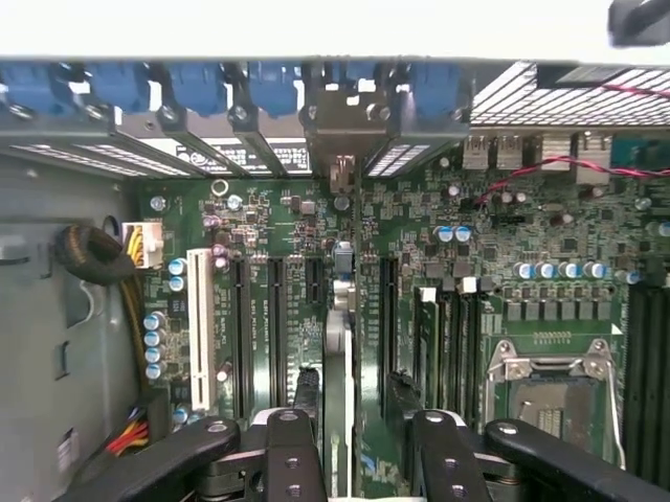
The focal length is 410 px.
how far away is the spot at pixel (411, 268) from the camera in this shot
It's about 9.1 in away.
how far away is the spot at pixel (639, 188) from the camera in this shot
It's about 9.1 in away.
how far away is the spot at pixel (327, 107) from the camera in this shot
It's about 4.5 in away.
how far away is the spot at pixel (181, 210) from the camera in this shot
It's about 8.8 in away.
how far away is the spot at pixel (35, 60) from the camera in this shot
It's about 3.0 in away.
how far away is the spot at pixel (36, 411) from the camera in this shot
It's about 6.1 in away.
